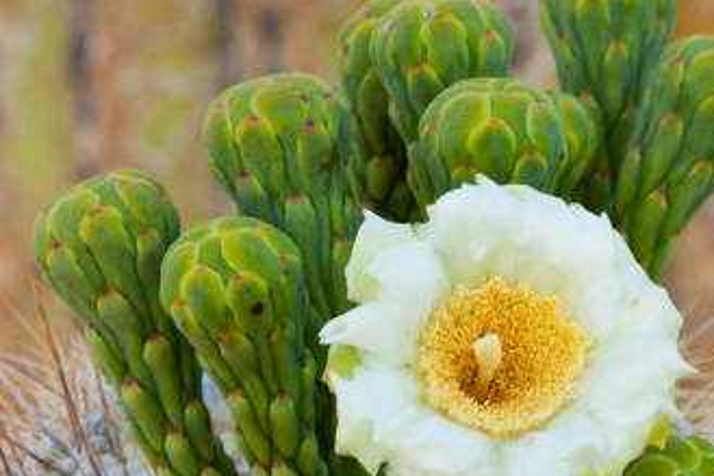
<question>The flower center @ (500, 357) less wide than 8 cm? (yes/no)</question>
<answer>Yes</answer>
<question>What is the depth value of the white cactus flower @ (500, 355)? Reply in plain English.</question>
<answer>From the lens, the white cactus flower @ (500, 355) is about 49.4 cm away.</answer>
<question>What is the depth value of the flower center @ (500, 357)? Reply in plain English.</question>
<answer>Judging by eye, the flower center @ (500, 357) is 49.4 cm from the camera.</answer>
<question>How far is the white cactus flower @ (500, 355) to the flower center @ (500, 357)? Reply in plain English.</question>
<answer>A straight line from the white cactus flower @ (500, 355) to the flower center @ (500, 357) would be 0.1 cm long.</answer>
